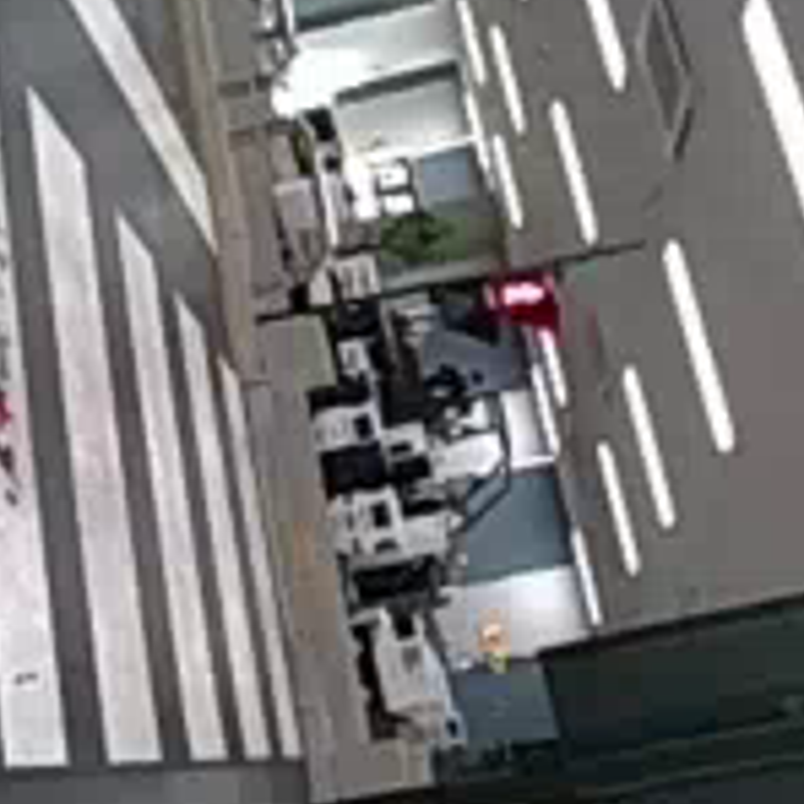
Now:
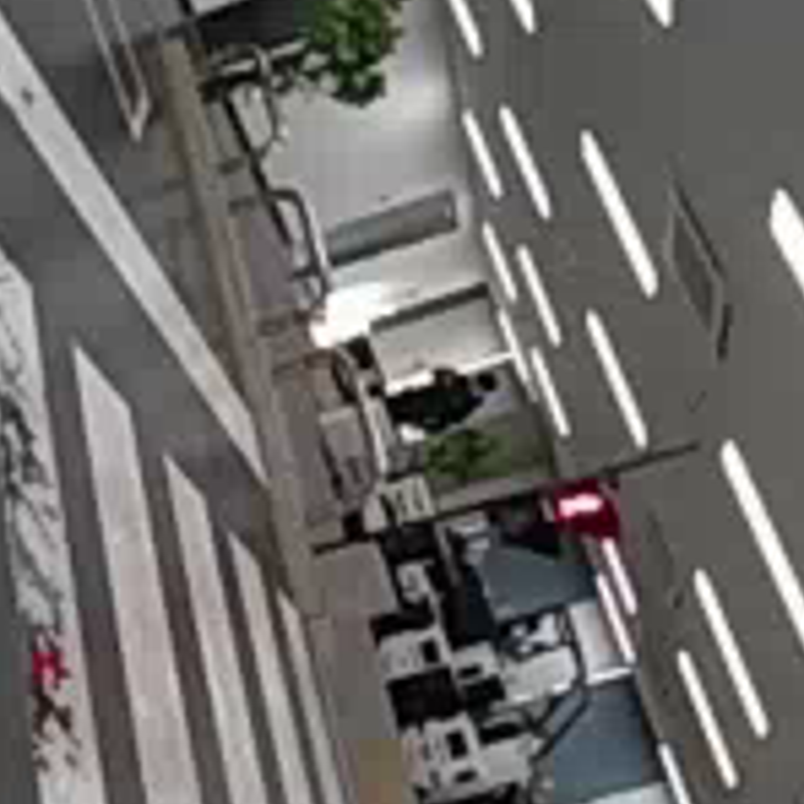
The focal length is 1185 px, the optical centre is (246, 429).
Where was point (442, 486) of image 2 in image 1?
[391, 266]
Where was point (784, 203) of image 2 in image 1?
[760, 1]
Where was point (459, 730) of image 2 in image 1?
[383, 502]
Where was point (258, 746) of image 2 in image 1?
[190, 501]
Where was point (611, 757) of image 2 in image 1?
[525, 538]
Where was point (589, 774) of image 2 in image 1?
[503, 552]
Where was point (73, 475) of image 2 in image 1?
[24, 224]
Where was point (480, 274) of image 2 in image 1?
[451, 51]
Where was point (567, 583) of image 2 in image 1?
[503, 371]
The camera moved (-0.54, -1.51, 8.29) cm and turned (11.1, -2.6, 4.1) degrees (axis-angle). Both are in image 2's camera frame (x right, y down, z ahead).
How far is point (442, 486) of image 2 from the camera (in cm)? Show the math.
Match in image 1: (391, 266)
Lens distortion: small
Without the rotation = (391, 266) rotated by (-11.1, 2.6, -4.1) degrees = (441, 484)
Parallax in y = 484 − 486 = -2 px, too small to triangulate
Estimated depth ≈ 873.2 cm
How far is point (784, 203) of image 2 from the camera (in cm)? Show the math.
Match in image 1: (760, 1)
Lens distortion: small
Without the rotation = (760, 1) rotated by (-11.1, 2.6, -4.1) degrees = (773, 205)
Parallax in x = 773 − 784 = -11 px
Pixels from centre = 773 − 246 = 527 px
Depth = (focal length × move right − pixels from centre × move ahead) ÷ parallax = (1185 × (-0.54) − 527 × 8.29) ÷ (-11) = (-639.9 − 4368.83) ÷ (-11) = -5008.73 ÷ (-11) = 455.3 cm
